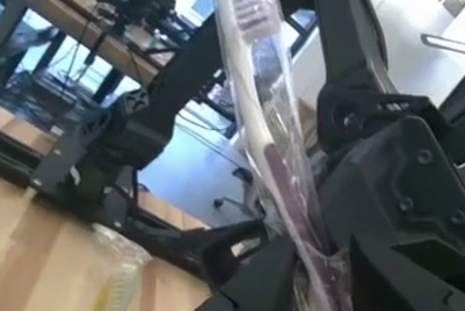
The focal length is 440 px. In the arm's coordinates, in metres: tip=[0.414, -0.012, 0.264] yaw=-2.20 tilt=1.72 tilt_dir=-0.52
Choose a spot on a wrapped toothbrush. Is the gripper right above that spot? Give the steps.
Wrapped toothbrush: pixel (315, 283)
Spot straight below the gripper: below the picture
Gap right in the picture ≈ 0.004 m
Gap up in the picture ≈ 0.006 m
Picture right, in the arm's axes = (cos(yaw), sin(yaw)) = (cos(-2.20), sin(-2.20)) = (-0.589, -0.808)
Picture up, in the arm's axes = (-sin(yaw), cos(yaw)) = (0.808, -0.589)
Move = gap right × picture right + gap up × picture up = 0.004 × (-0.589, -0.808) + 0.006 × (0.808, -0.589) = (0.002, -0.007) m
Target = tip + move = (0.414, -0.012) + (0.002, -0.007) = (0.416, -0.019) m
Distance to move = √(0.002² + (-0.007)²) = 0.007 m
Lined up (within 0.02 m)? 0.007 < 0.02, so yes
